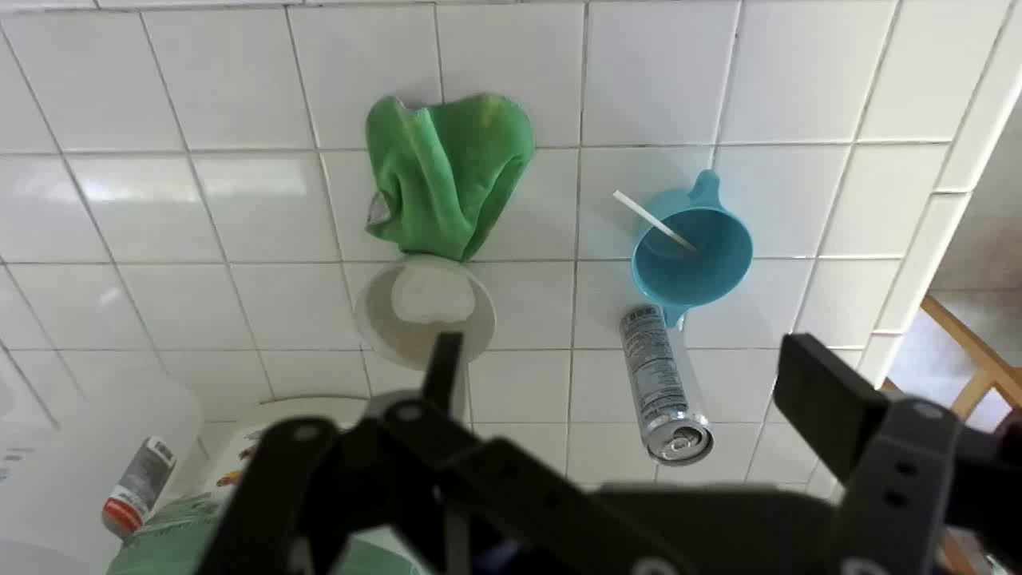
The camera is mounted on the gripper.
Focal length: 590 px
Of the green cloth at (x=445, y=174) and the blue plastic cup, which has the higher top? The blue plastic cup
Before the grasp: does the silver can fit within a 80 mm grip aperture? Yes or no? Yes
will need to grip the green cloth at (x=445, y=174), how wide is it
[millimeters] 122 mm
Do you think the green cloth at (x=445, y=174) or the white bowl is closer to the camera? The green cloth
